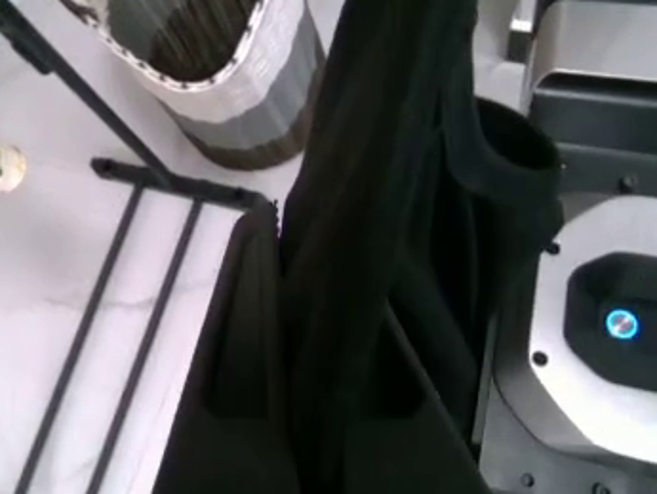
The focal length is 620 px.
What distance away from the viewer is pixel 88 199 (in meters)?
1.292

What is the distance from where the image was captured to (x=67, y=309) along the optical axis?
3.987ft

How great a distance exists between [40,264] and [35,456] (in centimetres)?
39.7

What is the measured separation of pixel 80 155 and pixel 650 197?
121.4cm

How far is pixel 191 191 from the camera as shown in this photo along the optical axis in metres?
1.218

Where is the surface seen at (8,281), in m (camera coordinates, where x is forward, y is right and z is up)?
(1.260, -0.691, -0.076)

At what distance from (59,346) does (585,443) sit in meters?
1.091

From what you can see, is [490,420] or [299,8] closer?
[490,420]

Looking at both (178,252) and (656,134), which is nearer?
(656,134)

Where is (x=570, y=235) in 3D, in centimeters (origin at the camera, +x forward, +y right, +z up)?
(36.3, 13.1, 0.6)

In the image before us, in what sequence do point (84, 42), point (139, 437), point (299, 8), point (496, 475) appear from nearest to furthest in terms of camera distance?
point (496, 475) < point (299, 8) < point (139, 437) < point (84, 42)

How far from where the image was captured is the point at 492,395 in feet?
1.166

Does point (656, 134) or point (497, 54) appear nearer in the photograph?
point (656, 134)

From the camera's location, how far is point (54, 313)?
3.993 ft

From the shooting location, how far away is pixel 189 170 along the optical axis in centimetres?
127.1

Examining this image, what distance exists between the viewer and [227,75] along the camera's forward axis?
784mm

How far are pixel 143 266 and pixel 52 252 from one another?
22.6 centimetres

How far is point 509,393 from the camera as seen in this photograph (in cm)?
34.8

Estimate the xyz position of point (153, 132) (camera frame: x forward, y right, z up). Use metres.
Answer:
(1.329, -0.385, 0.252)

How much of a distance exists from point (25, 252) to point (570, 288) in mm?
1210

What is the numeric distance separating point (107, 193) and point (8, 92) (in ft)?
1.405

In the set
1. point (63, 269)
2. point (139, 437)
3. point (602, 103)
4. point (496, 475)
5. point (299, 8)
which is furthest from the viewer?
point (63, 269)

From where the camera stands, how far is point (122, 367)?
45.48 inches
